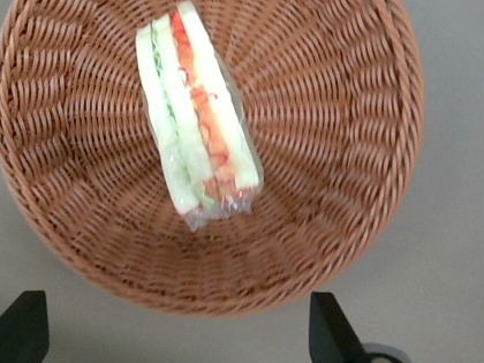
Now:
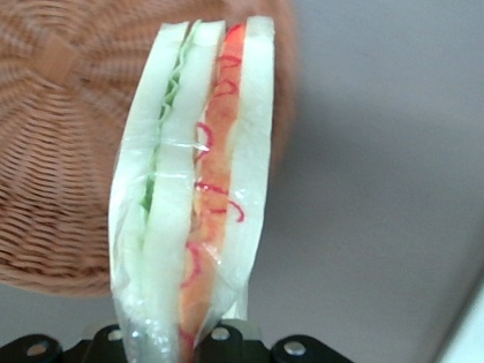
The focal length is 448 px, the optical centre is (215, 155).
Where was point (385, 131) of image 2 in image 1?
[469, 143]
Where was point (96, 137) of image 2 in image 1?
hidden
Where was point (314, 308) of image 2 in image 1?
[422, 300]
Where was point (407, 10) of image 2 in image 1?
[478, 48]
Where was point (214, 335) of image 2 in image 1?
on the gripper
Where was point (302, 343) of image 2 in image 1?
on the gripper
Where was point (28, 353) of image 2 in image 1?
on the gripper
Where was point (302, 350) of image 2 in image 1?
on the gripper
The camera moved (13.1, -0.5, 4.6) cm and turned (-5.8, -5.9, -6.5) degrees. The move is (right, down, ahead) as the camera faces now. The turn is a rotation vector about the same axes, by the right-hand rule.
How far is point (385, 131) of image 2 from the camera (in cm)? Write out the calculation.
Match in image 1: (469, 143)
Lens distortion: small
Corrected for the turn = (469, 143) rotated by (5.8, 5.9, 6.5) degrees = (538, 129)
Parallax in x = 538 - 385 = 153 px
Pixels from centre = 538 - 215 = 323 px
Depth = (focal length × move right - pixels from centre × move ahead) / parallax = (448 × 13.1 - 323 × 4.6) / 153 = (5868.8 - 1485.8) / 153 = 4383 / 153 = 28.6 cm
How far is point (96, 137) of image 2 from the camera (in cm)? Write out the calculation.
Match in image 1: hidden, so can't triangulate
Depth ≈ 29.7 cm
